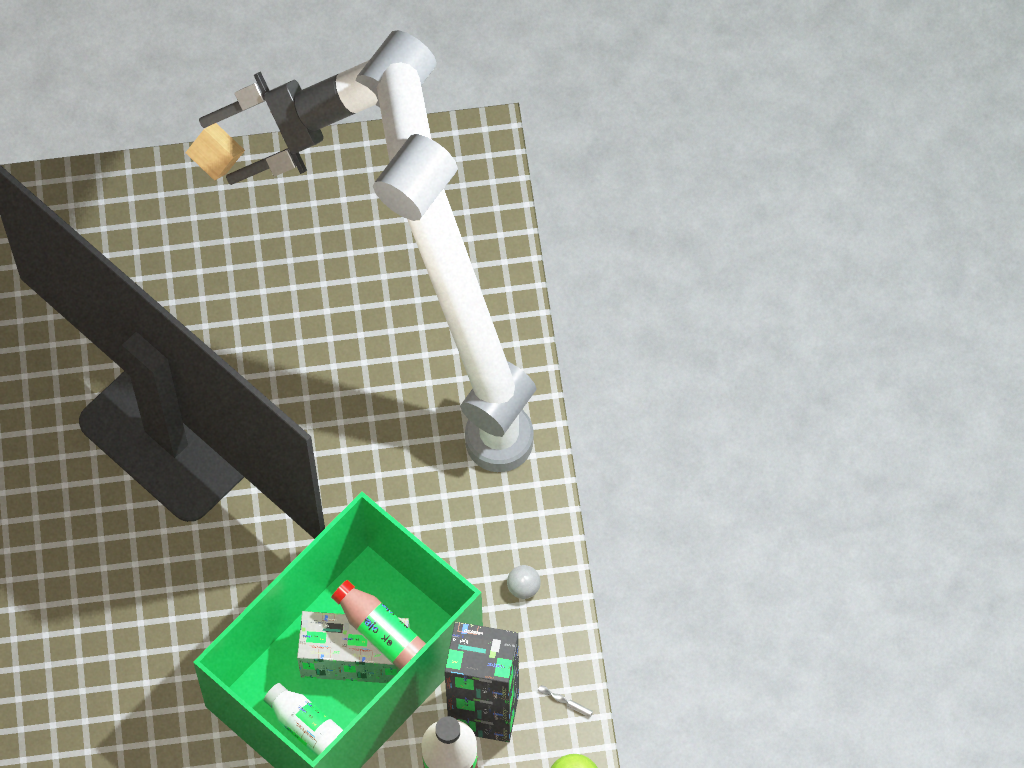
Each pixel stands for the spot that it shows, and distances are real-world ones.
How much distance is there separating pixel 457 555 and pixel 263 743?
0.370 m

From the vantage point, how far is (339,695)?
4.277 meters

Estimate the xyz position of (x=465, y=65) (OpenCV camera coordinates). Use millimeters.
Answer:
(-78, -535, 5713)

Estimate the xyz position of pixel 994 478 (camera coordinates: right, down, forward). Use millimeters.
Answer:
(767, 150, 5402)

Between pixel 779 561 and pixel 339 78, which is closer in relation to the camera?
pixel 339 78

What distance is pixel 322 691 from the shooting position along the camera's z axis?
4.279 metres

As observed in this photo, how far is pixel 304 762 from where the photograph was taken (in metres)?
4.080

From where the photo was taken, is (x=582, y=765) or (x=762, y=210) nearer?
(x=582, y=765)

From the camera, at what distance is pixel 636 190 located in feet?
18.423

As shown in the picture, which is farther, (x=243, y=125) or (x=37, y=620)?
(x=243, y=125)

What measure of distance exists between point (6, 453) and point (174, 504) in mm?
235

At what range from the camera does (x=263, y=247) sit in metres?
4.537

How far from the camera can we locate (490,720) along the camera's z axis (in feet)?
13.734

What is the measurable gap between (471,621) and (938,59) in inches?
74.31

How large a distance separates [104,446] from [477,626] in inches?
24.75

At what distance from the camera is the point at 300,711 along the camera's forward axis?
166.16 inches

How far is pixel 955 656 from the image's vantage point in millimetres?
5281
